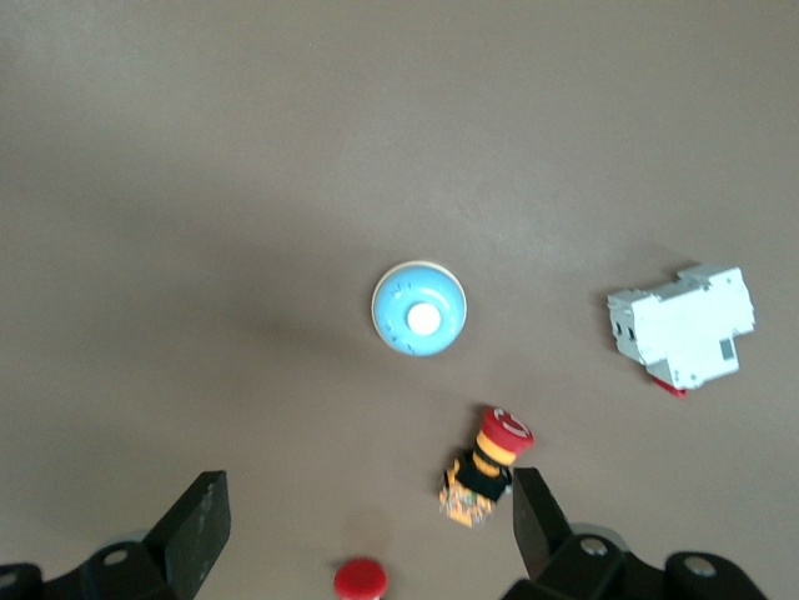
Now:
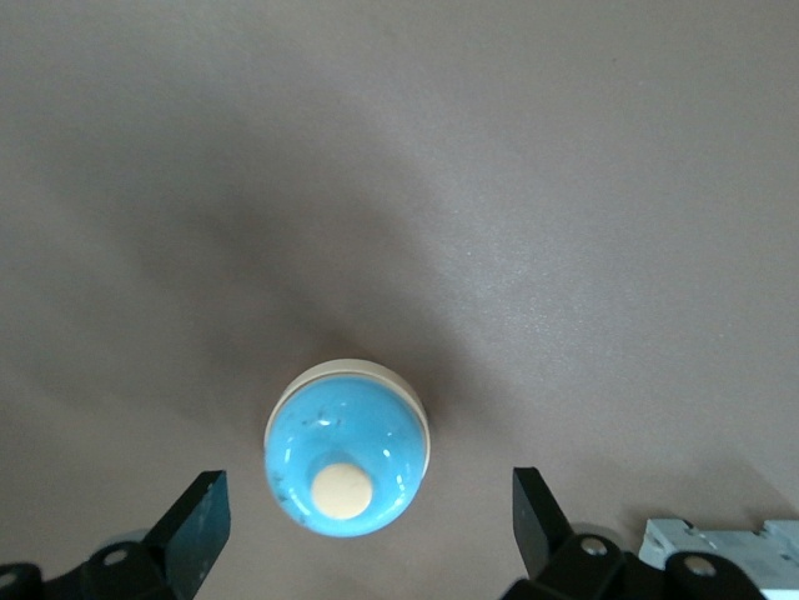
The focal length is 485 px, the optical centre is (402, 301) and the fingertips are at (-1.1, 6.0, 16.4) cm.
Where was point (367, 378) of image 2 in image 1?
[418, 265]
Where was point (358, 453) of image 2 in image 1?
[426, 299]
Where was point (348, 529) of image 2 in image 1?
[427, 346]
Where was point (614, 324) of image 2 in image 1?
[543, 189]
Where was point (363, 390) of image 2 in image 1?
[419, 271]
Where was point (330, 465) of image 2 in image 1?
[414, 306]
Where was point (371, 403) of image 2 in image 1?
[425, 275]
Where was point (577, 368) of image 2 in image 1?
[531, 220]
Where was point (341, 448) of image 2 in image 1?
[417, 299]
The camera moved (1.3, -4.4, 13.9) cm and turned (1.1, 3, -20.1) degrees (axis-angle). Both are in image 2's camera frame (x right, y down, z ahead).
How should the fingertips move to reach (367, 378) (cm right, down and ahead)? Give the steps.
In image 1: (418, 265)
Lens distortion: small
Without the rotation = (418, 265) rotated by (-1.1, -3, 20.1) degrees = (403, 277)
Disparity in y = 277 - 378 = -101 px
Pixels from centre = 277 - 301 = -24 px
Depth = (focal length * move down - pixels from centre * move ahead) / disparity = (485 * (-4.4) - (-24) * 13.9) / (-101) = (-2134 - (-333.6)) / (-101) = -1800.4 / (-101) = 17.8 cm
Right of the camera = (x - centre x) * depth / focal length = (367 - 402) * 17.8 / 485 = -1.3 cm
Down from the camera = (y - centre y) * depth / focal length = (378 - 301) * 17.8 / 485 = 2.8 cm
Offset = (right, down, depth) - fingertips = (-1.3, 2.8, 17.8) - (-1.1, 6.0, 16.4) = (-0.2, -3.2, 1.4) cm
Between the fingers? no
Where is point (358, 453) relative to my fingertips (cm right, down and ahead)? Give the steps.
In image 1: (426, 299)
Lens distortion: small
Without the rotation = (426, 299) rotated by (-1.1, -3, 20.1) degrees = (399, 312)
Disparity in y = 312 - 453 = -141 px
Pixels from centre = 312 - 301 = 11 px
Depth = (focal length * move down - pixels from centre * move ahead) / disparity = (485 * (-4.4) - 11 * 13.9) / (-141) = (-2134 - 152.9) / (-141) = -2286.9 / (-141) = 16.2 cm
Right of the camera = (x - centre x) * depth / focal length = (358 - 402) * 16.2 / 485 = -1.5 cm
Down from the camera = (y - centre y) * depth / focal length = (453 - 301) * 16.2 / 485 = 5.1 cm
Offset = (right, down, depth) - fingertips = (-1.5, 5.1, 16.2) - (-1.1, 6.0, 16.4) = (-0.4, -0.9, -0.2) cm
Between the fingers? yes
